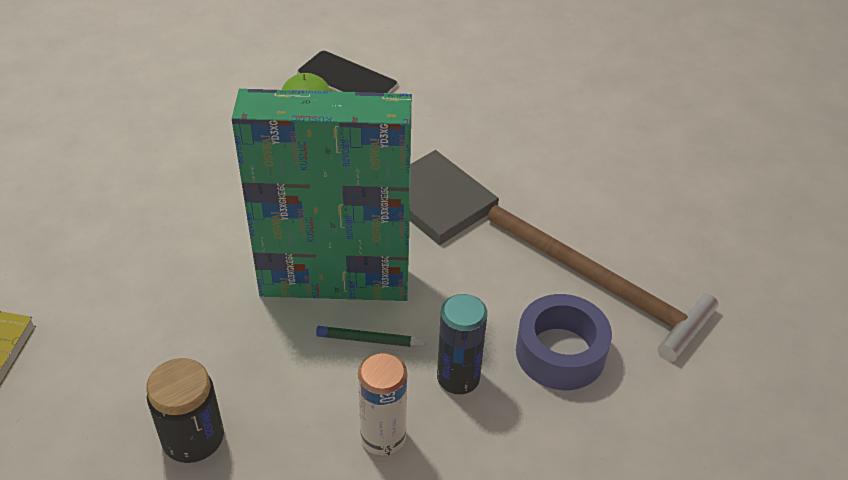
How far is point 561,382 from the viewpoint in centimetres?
116.5

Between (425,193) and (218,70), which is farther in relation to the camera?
(218,70)

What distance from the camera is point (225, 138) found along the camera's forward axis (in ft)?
4.849

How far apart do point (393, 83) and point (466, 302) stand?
22.91 inches

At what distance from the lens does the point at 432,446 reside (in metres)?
1.119

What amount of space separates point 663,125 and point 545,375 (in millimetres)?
548

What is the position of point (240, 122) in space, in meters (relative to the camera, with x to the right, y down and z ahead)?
(-0.199, -0.128, 1.049)

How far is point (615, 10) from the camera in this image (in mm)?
1741

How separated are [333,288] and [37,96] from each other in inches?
25.34

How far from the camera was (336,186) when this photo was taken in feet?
3.663

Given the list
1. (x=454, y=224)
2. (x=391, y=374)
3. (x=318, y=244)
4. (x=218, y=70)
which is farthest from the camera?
(x=218, y=70)

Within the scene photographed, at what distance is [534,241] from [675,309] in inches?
8.24

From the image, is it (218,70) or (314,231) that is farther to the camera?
(218,70)

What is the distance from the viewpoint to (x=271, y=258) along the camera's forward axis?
47.64 inches

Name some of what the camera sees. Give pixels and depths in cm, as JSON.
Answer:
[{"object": "jar", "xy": [185, 410], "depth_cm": 102.2}, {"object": "marker", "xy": [368, 336], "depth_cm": 121.0}]

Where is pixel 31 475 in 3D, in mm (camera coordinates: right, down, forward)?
(-440, 264, 1082)

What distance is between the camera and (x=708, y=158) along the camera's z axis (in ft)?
4.833

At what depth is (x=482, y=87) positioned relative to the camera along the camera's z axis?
1.579 meters
